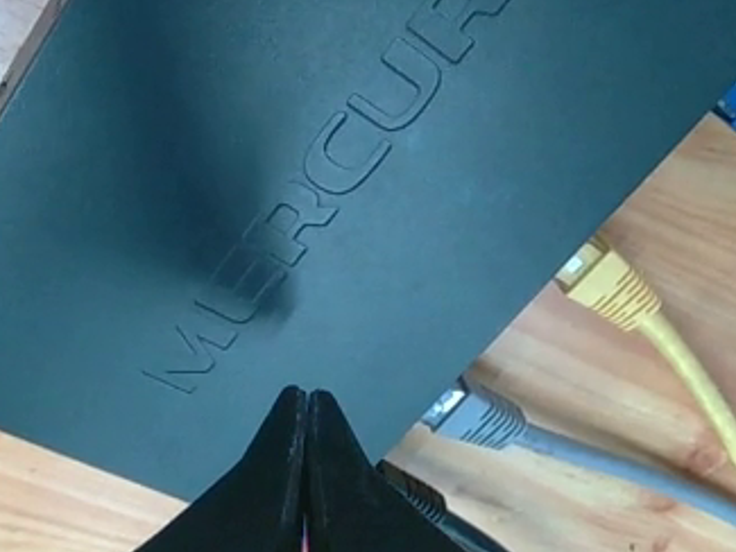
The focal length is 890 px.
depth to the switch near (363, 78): 13.7 cm
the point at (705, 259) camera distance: 21.0 cm
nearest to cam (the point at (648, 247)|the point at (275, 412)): The point at (275, 412)
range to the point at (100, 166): 13.5 cm
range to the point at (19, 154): 13.1 cm
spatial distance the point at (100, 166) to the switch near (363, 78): 4.3 cm
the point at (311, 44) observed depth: 13.3 cm
